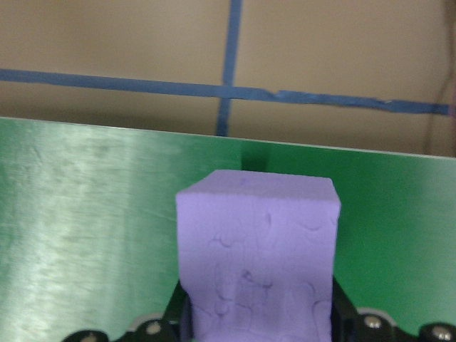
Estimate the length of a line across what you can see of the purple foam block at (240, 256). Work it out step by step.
Physical size ≈ 6.0 cm
Opposite edges: (179, 256), (333, 256)
Size in the image = 333 − 179 = 154 px
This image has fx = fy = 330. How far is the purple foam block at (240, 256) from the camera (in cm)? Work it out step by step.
Depth = focal length × physical size ÷ size in the image = 330 × 6.0 ÷ 154 = 12.9 cm
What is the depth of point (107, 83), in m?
0.273
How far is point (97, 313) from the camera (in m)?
0.212
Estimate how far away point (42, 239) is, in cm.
21.1
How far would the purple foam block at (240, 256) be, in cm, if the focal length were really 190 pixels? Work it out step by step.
Depth = focal length × physical size ÷ size in the image = 190 × 6.0 ÷ 154 = 7.4 cm
